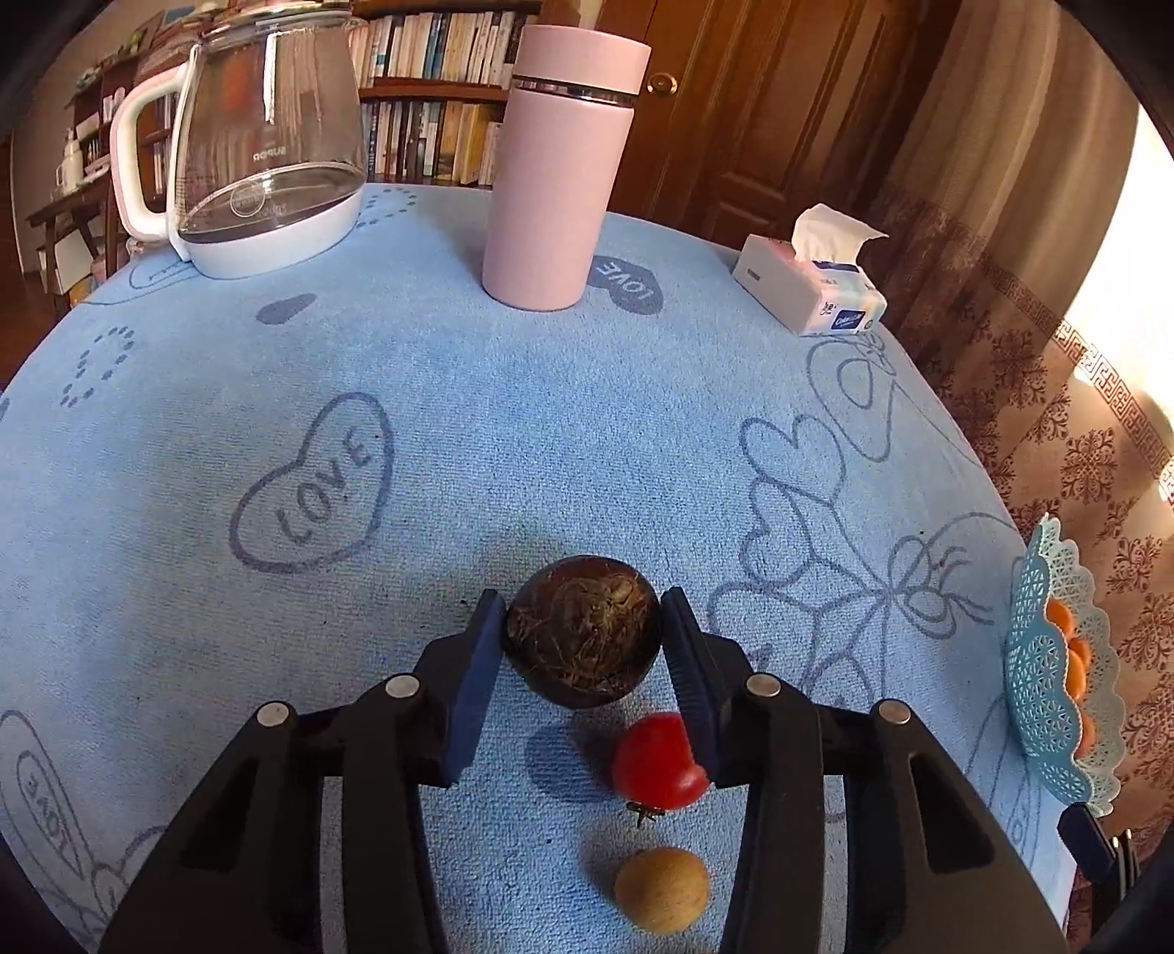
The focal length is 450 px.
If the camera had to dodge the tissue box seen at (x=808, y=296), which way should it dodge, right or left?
left
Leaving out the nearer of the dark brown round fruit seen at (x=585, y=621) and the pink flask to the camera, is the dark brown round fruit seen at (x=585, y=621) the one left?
no
